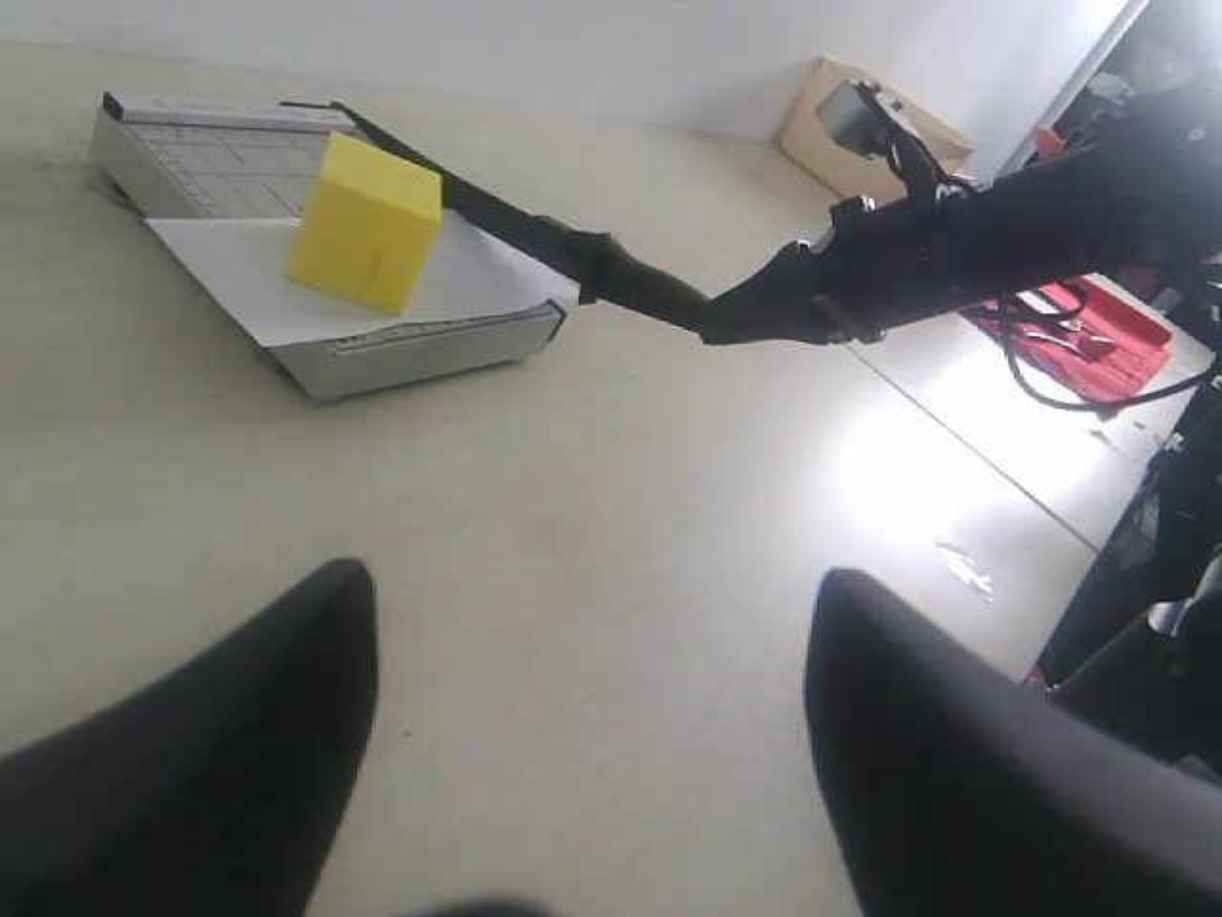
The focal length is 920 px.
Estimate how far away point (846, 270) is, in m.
0.476
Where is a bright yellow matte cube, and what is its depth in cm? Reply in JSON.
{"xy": [371, 224], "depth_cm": 45.5}
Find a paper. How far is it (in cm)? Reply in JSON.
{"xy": [472, 277], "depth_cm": 55.7}
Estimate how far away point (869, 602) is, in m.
0.106
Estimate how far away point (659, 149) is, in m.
1.095
